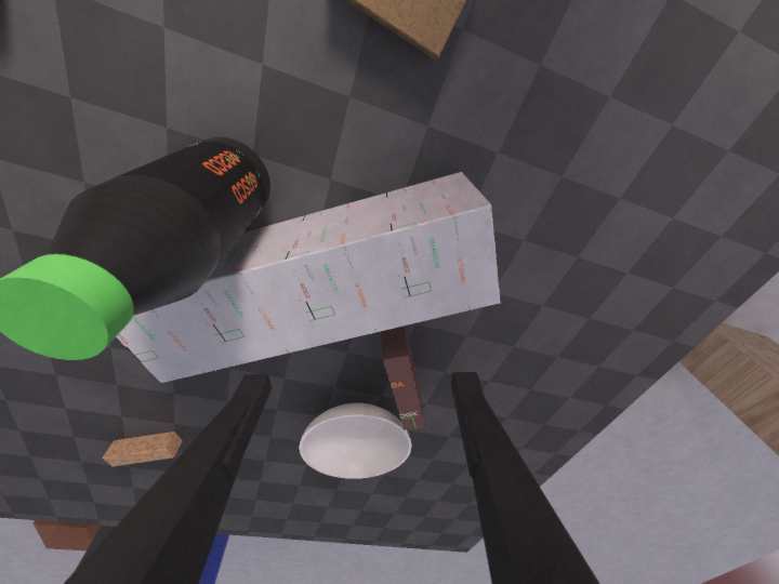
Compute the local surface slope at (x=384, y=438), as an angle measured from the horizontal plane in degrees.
39
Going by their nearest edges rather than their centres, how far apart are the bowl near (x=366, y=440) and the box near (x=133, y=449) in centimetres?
14.1
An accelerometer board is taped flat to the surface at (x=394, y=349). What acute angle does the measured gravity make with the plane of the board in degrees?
0
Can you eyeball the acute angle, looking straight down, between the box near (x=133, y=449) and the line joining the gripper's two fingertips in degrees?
8
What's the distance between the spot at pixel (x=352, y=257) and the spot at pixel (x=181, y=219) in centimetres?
8.1
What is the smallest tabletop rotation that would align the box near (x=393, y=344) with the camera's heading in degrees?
7
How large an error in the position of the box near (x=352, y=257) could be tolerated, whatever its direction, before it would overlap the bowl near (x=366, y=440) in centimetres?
11.3
